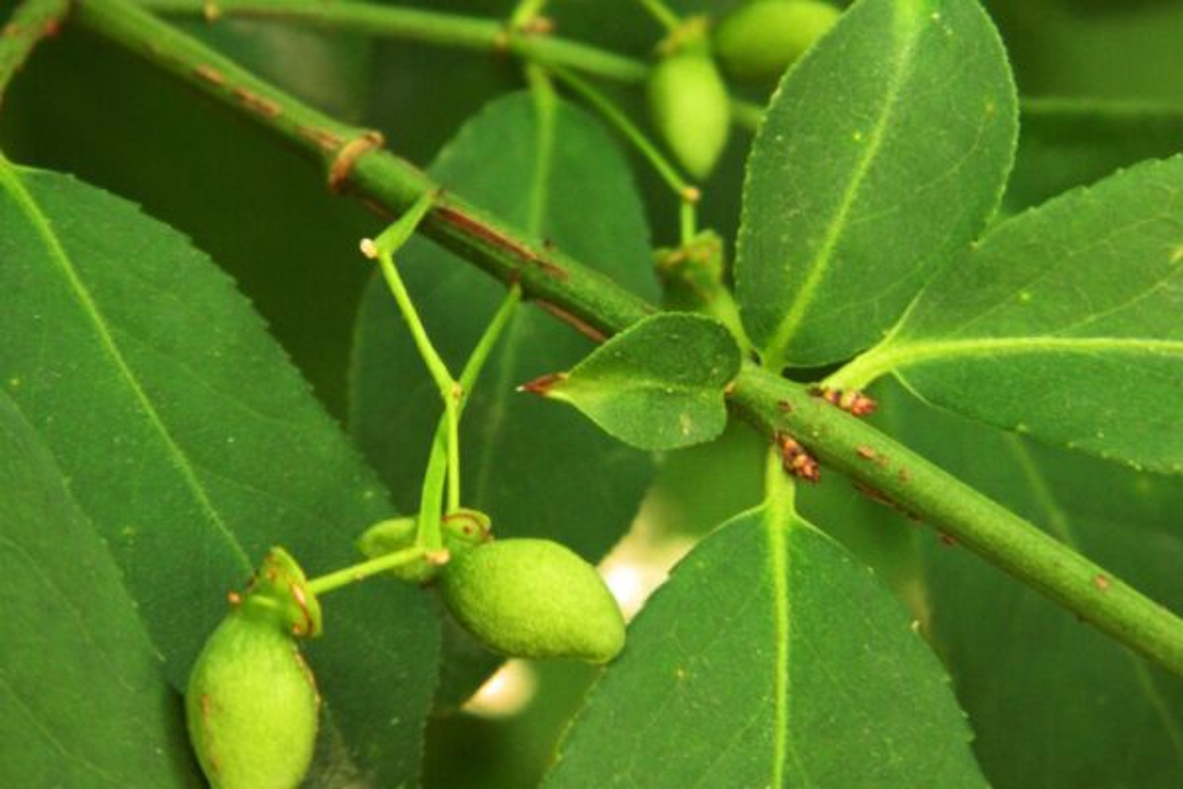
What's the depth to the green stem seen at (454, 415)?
Maybe 152 mm.

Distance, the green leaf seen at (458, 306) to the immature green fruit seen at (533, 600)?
Approximately 38 mm.

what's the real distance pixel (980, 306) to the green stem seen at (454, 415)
Around 30 mm.

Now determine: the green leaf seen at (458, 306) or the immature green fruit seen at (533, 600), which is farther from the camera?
The green leaf is deeper.

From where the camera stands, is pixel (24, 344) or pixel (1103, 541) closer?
Going with pixel (24, 344).

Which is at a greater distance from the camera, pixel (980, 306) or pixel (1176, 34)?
That would be pixel (1176, 34).

